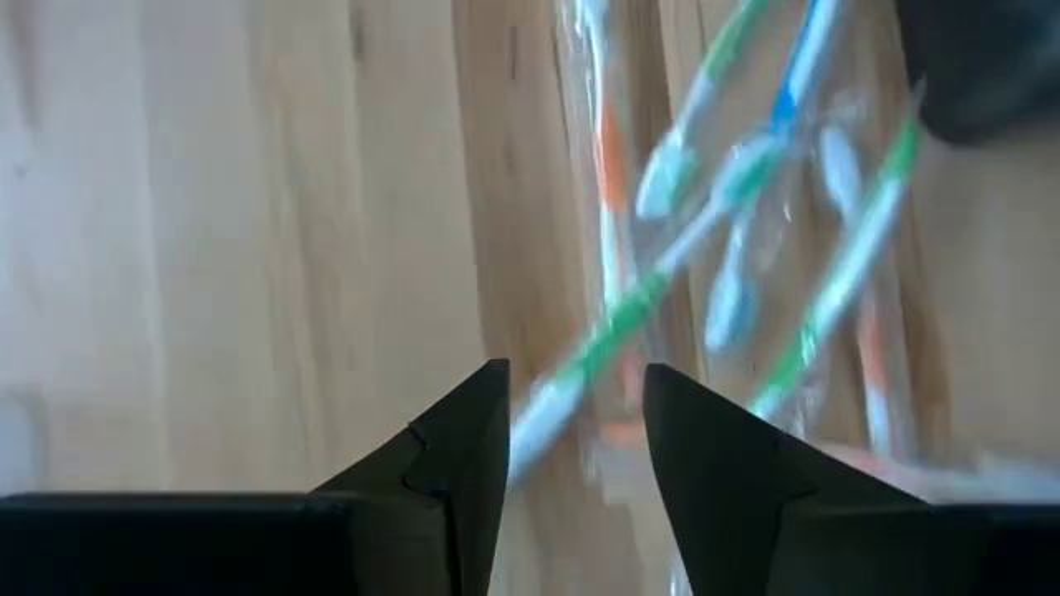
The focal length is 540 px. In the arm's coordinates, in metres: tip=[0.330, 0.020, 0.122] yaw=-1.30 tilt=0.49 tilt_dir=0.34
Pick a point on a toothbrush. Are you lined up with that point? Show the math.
Toothbrush: at (867, 232)
Spot straight below the gripper: (571, 387)
Offset right in the picture ≈ 0.122 m
Offset up in the picture ≈ 0.062 m
Picture right, in the arm's axes = (cos(yaw), sin(yaw)) = (cos(-1.30), sin(-1.30)) = (0.267, -0.964)
Picture up, in the arm's axes = (-sin(yaw), cos(yaw)) = (0.964, 0.267)
Move = offset right · picture right + offset up · picture up = 0.122 · (0.267, -0.964) + 0.062 · (0.964, 0.267) = (0.092, -0.101) m
Goal = tip + move = (0.330, 0.020) + (0.092, -0.101) = (0.422, -0.081) m
Distance to move = √(0.092² + (-0.101)²) = 0.137 m
Lined up (within 0.02 m)? 0.137 ≥ 0.02, so no
